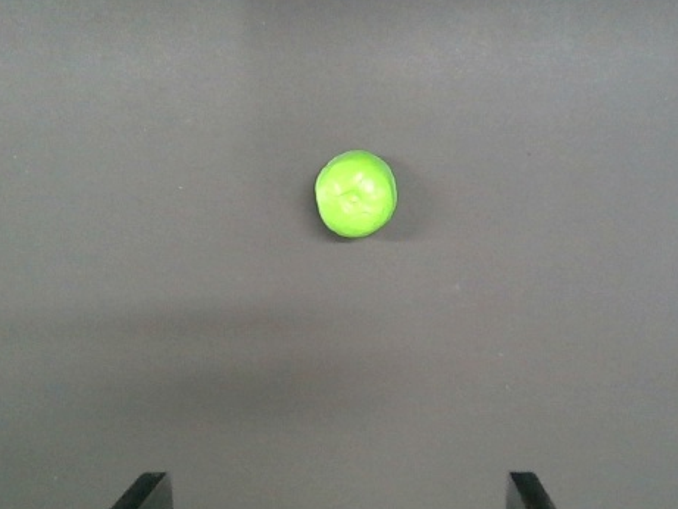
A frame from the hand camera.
Q: distance camera the surface at x=13, y=247
A: approximately 23.5 in
Q: What is the distance between the camera and the surface at x=499, y=27?
A: approximately 20.7 in
Q: does the surface at x=49, y=5 exceed 50 in in distance from the camera
Yes or no?
A: no
Q: distance from camera to the surface at x=166, y=365?
A: approximately 24.1 in
Q: Depth to the surface at x=275, y=56, please.
A: approximately 21.4 in
Q: Quick one: depth of the surface at x=612, y=196?
A: approximately 21.5 in
Q: In the actual world, the surface at x=415, y=292 is how far from the surface at x=499, y=27?
A: approximately 10.3 in
